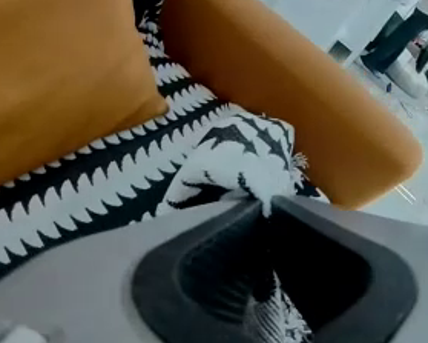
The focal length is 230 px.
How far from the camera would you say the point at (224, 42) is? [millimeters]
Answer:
332 millimeters
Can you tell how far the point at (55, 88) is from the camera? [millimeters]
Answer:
184 millimeters
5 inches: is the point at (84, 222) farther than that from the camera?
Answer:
yes
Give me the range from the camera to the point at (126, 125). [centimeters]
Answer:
26.2 centimeters
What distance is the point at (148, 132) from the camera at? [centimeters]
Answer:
28.5 centimeters
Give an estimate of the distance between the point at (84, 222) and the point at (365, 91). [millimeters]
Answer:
375 millimeters
